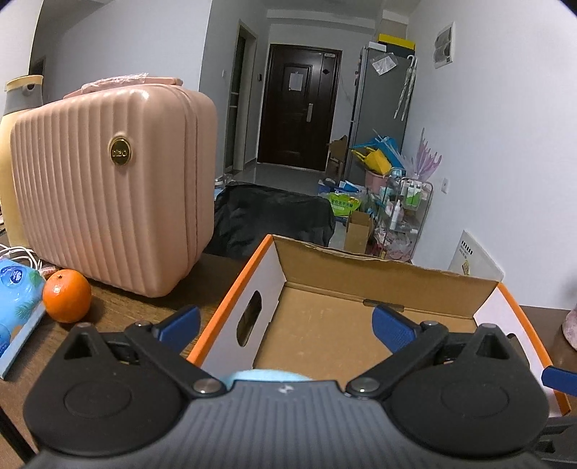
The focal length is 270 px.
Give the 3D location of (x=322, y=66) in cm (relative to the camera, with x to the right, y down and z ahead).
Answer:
(56.9, -278.0, 364.3)

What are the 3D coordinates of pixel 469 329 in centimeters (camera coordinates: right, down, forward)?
(25.0, 12.2, 29.4)

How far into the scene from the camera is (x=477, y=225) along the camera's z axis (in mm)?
1032

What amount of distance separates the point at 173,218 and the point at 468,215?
1.353 metres

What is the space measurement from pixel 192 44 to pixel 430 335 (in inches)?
106.70

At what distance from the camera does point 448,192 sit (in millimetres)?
1375

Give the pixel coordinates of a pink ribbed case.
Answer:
[112, 194]

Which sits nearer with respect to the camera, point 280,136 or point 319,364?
point 319,364

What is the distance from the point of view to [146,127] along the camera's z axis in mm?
188

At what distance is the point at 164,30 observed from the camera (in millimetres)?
1793

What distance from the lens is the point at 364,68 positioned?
2173 mm

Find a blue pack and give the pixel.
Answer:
(14, 288)

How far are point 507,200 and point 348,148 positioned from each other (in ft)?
6.634

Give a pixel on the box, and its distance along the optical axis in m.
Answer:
(390, 277), 0.315 m

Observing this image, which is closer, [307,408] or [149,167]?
[307,408]

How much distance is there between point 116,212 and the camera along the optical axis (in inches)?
8.86

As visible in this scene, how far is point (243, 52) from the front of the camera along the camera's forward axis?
3.004 metres

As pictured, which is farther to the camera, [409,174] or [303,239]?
[409,174]

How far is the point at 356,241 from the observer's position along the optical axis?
6.232 ft

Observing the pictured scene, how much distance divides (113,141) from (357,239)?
182.5cm
